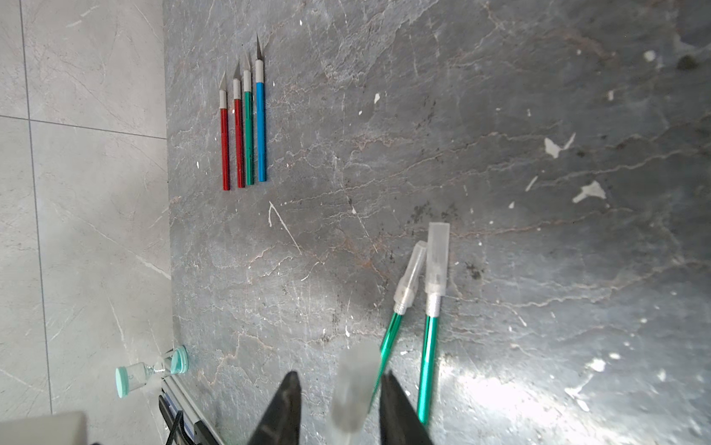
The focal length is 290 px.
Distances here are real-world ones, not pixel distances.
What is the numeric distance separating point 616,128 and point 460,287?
0.099m

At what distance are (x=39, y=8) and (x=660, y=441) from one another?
810 mm

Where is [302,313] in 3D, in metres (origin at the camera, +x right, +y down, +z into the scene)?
(-0.052, 0.081, 0.272)

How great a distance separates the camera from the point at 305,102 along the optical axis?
25.3cm

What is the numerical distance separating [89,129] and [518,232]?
673mm

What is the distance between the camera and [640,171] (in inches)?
4.81

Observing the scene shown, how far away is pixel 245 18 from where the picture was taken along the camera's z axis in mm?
310

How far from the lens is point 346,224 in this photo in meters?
0.228

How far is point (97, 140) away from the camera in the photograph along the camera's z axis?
0.498 meters

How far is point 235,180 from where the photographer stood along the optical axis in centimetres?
34.5

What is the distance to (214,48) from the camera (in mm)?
364

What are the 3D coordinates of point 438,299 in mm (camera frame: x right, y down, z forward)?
(49, 43, 174)

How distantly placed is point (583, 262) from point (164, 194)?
685 mm

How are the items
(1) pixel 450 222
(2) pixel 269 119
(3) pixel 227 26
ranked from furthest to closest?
1. (3) pixel 227 26
2. (2) pixel 269 119
3. (1) pixel 450 222

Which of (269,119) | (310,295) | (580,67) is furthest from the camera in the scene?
(269,119)

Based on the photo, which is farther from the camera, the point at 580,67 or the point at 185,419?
the point at 185,419

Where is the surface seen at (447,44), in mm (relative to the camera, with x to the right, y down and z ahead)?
(53, -97, 170)

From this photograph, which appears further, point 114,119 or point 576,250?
point 114,119

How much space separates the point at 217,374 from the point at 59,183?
0.411 m

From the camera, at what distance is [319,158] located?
0.803 ft

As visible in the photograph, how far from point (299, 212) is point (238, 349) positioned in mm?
212

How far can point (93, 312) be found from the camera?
0.514 m

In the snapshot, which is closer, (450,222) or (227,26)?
(450,222)
